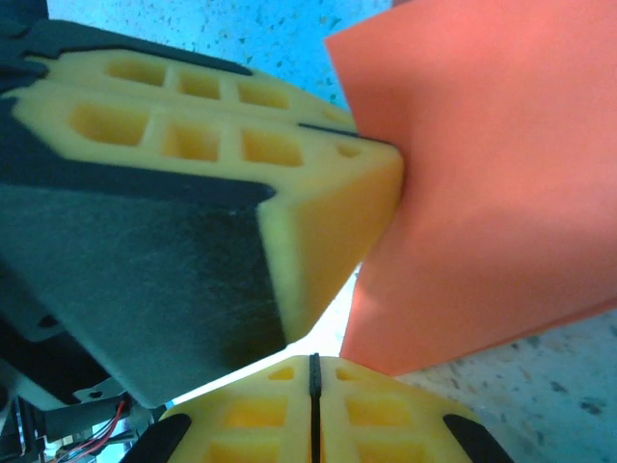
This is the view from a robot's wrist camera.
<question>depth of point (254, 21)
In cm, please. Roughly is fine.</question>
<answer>~12 cm</answer>
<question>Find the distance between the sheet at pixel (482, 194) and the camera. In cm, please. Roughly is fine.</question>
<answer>~7 cm</answer>
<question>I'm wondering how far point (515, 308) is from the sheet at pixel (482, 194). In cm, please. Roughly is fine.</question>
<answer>~2 cm</answer>
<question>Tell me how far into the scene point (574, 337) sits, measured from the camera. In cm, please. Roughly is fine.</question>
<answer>~6 cm</answer>
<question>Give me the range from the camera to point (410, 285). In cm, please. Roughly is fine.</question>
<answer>~8 cm</answer>
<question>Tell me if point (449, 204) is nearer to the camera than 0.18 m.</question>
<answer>yes</answer>
